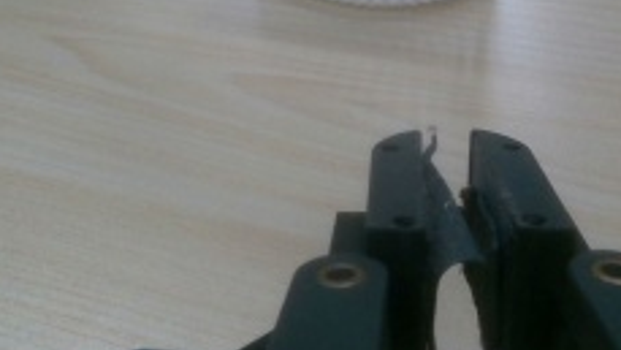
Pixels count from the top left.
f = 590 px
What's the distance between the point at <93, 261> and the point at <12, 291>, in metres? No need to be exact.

0.02 metres

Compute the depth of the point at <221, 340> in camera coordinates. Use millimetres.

145 millimetres

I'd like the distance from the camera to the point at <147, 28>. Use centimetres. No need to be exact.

26 centimetres

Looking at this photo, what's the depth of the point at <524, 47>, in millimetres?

227 millimetres

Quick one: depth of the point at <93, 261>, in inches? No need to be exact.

7 inches

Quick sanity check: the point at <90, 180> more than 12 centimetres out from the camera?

Yes

